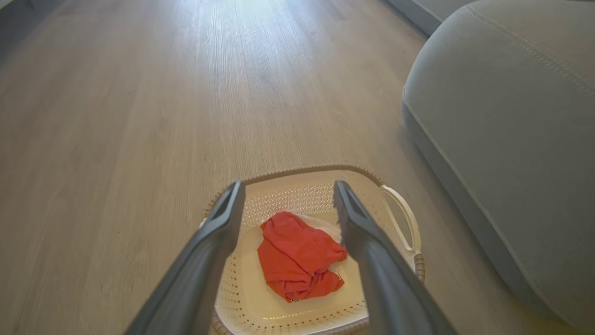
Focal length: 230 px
[request] Going by the photo, to move the basket at <253, 312> to where the grey cushion at <499, 92> is, would you go right or left?
[reply] Right
[request] which way does the grey cushion at <499, 92> move in the image to get to the red clothing, up or down?
[reply] Down
[request] Considering the gripper fingers open to 20 centimetres, is the red clothing too wide to fit between them? True or false?
[reply] False
[request] To get the grey cushion at <499, 92> over to the red clothing, would it have to go right or left in the image?
[reply] Left
[request] Please state whether the red clothing is down or up from the basket at <253, 312> in the image frame.
[reply] Up
